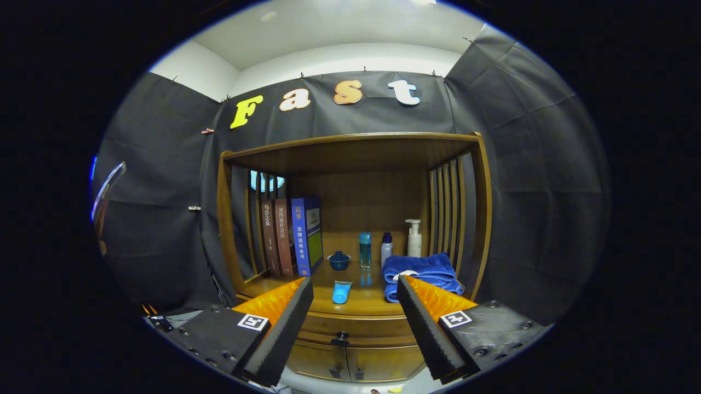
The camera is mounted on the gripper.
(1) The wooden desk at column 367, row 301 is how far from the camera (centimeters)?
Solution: The camera is 34.0 cm from the wooden desk at column 367, row 301.
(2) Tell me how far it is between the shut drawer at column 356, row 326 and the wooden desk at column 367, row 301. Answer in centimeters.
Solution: About 8.0 cm, straight-line.
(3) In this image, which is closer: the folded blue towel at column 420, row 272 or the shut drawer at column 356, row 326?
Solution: The shut drawer, it seems.
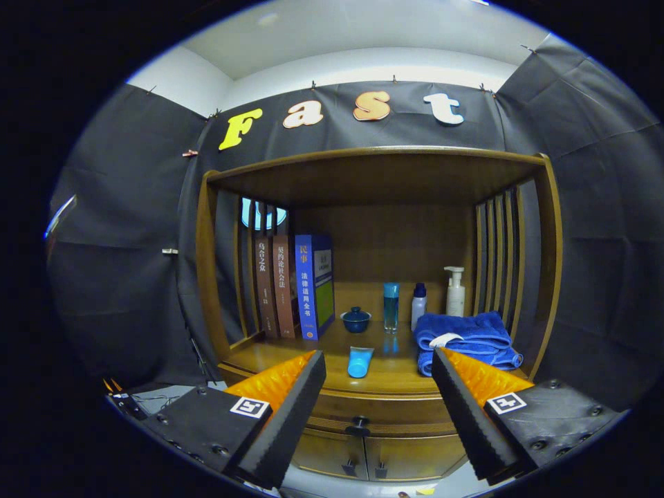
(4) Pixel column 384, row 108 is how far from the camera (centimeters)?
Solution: The camera is 96.1 cm from pixel column 384, row 108.
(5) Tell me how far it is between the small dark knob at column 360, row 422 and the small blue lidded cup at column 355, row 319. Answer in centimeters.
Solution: About 27.9 cm, straight-line.
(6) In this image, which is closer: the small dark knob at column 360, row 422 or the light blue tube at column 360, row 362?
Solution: The small dark knob, it seems.
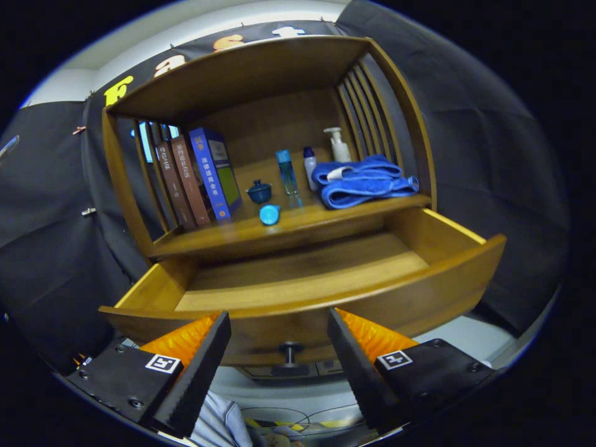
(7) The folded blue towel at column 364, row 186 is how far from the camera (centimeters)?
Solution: The camera is 32.3 cm from the folded blue towel at column 364, row 186.
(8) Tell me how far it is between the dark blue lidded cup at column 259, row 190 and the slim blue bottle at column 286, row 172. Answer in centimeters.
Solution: About 8.7 cm, straight-line.
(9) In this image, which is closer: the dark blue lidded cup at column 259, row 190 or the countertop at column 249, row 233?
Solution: The countertop, it seems.
